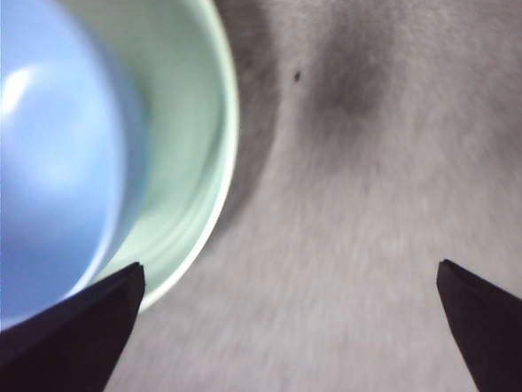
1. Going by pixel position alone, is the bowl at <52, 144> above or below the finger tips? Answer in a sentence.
The bowl at <52, 144> appears above the finger tips in the shot.
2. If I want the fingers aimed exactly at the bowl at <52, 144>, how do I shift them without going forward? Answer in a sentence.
Correction is 12.4 centimeters to the left and 1.3 centimeters up.
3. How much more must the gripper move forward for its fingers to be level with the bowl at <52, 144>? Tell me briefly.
Roughly 9.7 centimeters ahead of the tips.
